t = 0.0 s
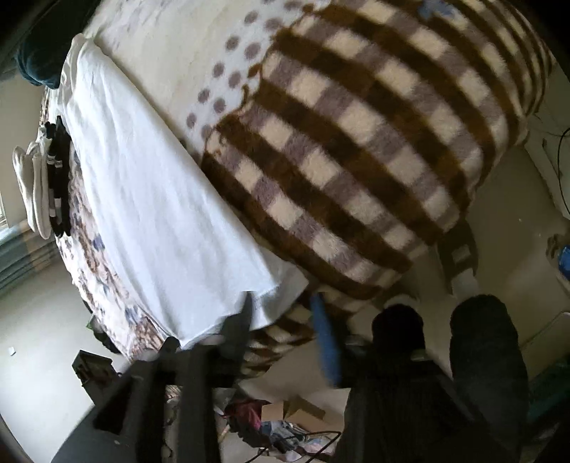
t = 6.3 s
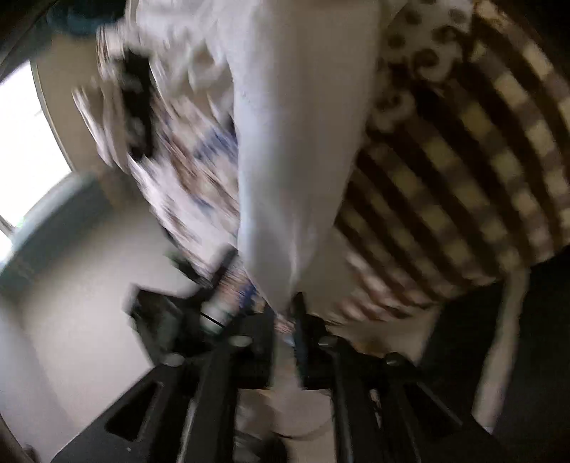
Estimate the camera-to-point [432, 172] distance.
Roughly 0.088 m from the viewpoint.
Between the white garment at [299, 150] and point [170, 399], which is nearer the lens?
Should be point [170, 399].
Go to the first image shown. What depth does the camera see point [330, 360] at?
Looks like 0.068 m.
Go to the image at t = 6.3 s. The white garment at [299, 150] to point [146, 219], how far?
Estimated: 2.536 m.
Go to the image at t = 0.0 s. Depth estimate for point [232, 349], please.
Estimated at 0.070 m.
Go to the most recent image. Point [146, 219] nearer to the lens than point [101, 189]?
No
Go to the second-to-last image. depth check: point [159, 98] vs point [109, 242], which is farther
Point [109, 242] is farther.
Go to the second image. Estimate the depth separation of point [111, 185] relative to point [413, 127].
Roughly 1.581 m.
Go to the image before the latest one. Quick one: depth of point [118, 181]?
Roughly 0.165 m.
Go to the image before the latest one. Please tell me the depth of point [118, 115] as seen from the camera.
Roughly 0.136 m.
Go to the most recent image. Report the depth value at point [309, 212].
The camera is 0.094 m from point [309, 212].
